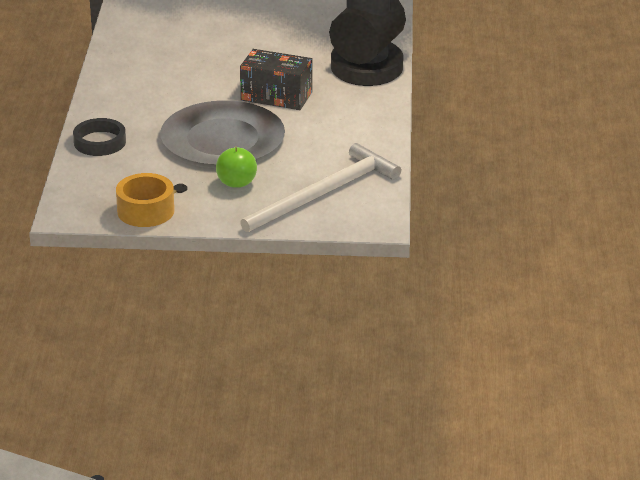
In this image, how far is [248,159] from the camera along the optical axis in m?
3.288

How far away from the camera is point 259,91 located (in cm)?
355.3

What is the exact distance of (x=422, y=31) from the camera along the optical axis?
5.673 meters

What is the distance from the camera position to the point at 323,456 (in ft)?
13.252

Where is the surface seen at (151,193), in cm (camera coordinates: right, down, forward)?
(-29.8, -8.2, 327.9)

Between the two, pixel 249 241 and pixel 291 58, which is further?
pixel 291 58

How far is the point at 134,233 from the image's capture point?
10.493ft

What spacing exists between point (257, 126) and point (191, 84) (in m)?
0.216

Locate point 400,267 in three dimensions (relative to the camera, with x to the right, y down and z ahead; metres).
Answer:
(0.201, 0.069, 4.633)

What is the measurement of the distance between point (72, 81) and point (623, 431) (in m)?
2.098

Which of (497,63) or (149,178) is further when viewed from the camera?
(497,63)

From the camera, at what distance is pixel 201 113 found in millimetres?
3517

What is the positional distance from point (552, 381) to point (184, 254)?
39.84 inches

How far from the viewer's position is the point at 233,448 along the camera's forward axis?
4060 millimetres

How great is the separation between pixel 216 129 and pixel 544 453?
111.7cm

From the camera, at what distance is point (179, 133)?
11.346 feet

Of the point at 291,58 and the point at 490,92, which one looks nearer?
the point at 291,58
